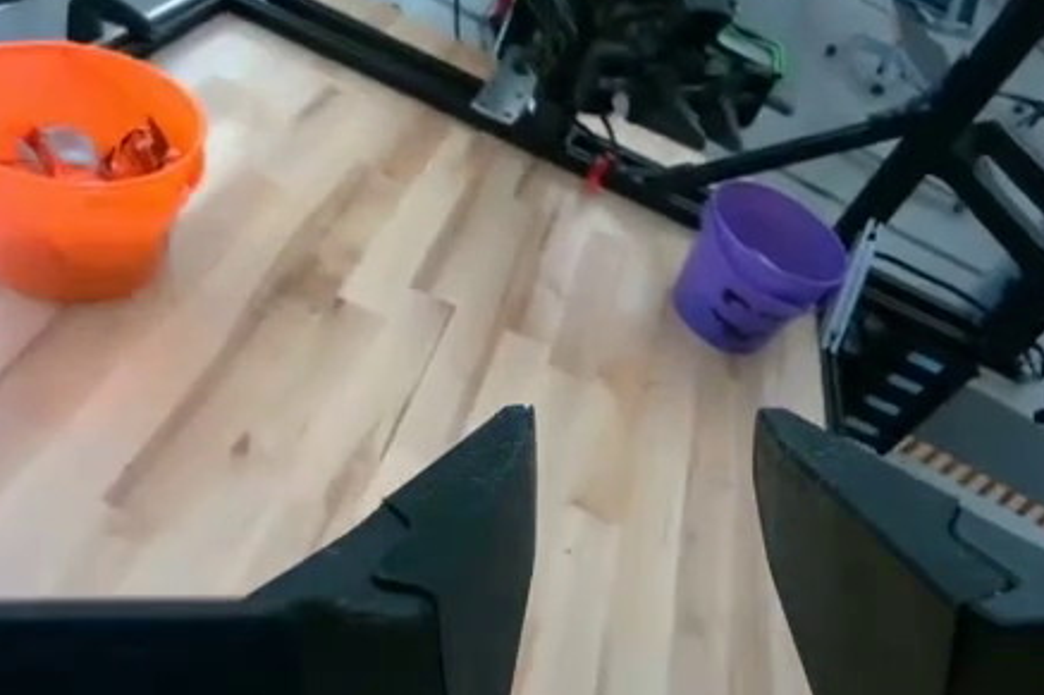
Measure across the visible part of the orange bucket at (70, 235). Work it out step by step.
Real size ≈ 17.2 cm
Edges: (64, 44), (64, 299)
Size in the image = 299 - 44 = 255 px
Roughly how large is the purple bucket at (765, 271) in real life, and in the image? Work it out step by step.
Real size ≈ 12.6 cm
Edges: (696, 243), (820, 305)
Size in the image = √((820 - 696)² + (305 - 243)²) = 139 px
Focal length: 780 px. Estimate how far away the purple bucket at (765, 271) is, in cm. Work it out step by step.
Depth = focal length · real size / size in the image = 780 · 12.6 / 139 = 70.7 cm
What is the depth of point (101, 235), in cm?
47.0
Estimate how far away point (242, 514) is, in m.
0.458
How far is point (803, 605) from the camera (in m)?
0.089
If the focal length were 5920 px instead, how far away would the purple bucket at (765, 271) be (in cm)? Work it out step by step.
Depth = focal length · real size / size in the image = 5920 · 12.6 / 139 = 536.6 cm
